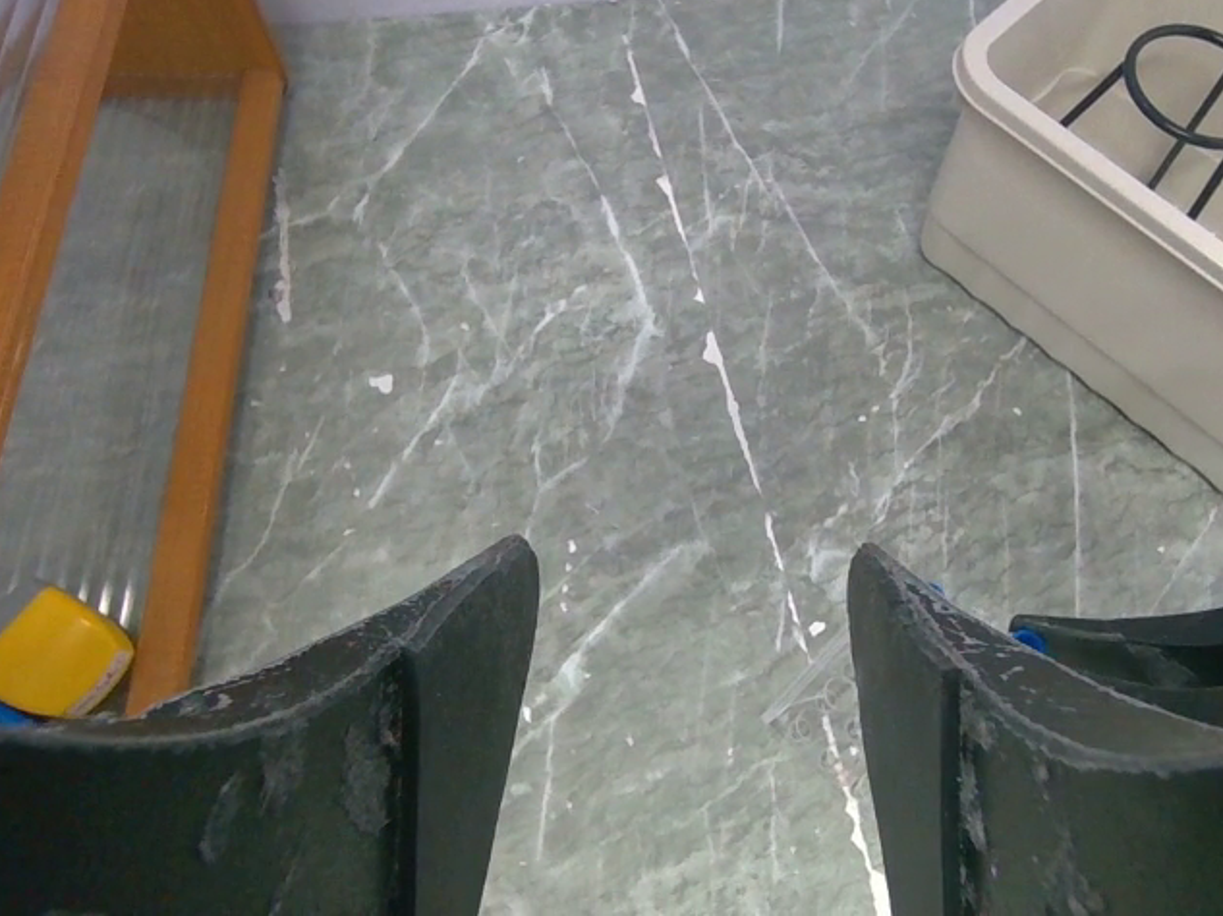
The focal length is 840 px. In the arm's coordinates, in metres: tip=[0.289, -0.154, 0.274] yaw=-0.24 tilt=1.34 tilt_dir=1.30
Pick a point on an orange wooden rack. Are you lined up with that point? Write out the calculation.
Orange wooden rack: pixel (228, 317)
Where the gripper would land if lowered vertically: (635, 739)
Gap right in the picture ~ -0.218 m
Gap up in the picture ~ 0.193 m
Picture right, in the arm's axes = (cos(yaw), sin(yaw)) = (cos(-0.24), sin(-0.24)) = (0.971, -0.238)
Picture up, in the arm's axes = (-sin(yaw), cos(yaw)) = (0.238, 0.971)
Move = gap right * picture right + gap up * picture up = -0.218 * (0.971, -0.238) + 0.193 * (0.238, 0.971) = (-0.166, 0.239) m
New position = tip + move = (0.289, -0.154) + (-0.166, 0.239) = (0.123, 0.085) m
Distance to move = sqrt((-0.166)**2 + 0.239**2) = 0.291 m
Lined up (within 0.02 m)? 0.291 >= 0.02, so no
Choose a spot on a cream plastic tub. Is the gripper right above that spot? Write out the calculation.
Cream plastic tub: pixel (1109, 356)
Where the gripper would land if lowered vertically: (635, 739)
Gap right in the picture ~ 0.243 m
Gap up in the picture ~ 0.199 m
Picture right, in the arm's axes = (cos(yaw), sin(yaw)) = (cos(-0.24), sin(-0.24)) = (0.971, -0.238)
Picture up, in the arm's axes = (-sin(yaw), cos(yaw)) = (0.238, 0.971)
Move = gap right * picture right + gap up * picture up = 0.243 * (0.971, -0.238) + 0.199 * (0.238, 0.971) = (0.283, 0.135) m
New position = tip + move = (0.289, -0.154) + (0.283, 0.135) = (0.572, -0.019) m
Distance to move = sqrt(0.283**2 + 0.135**2) = 0.314 m
Lined up (within 0.02 m)? 0.314 >= 0.02, so no
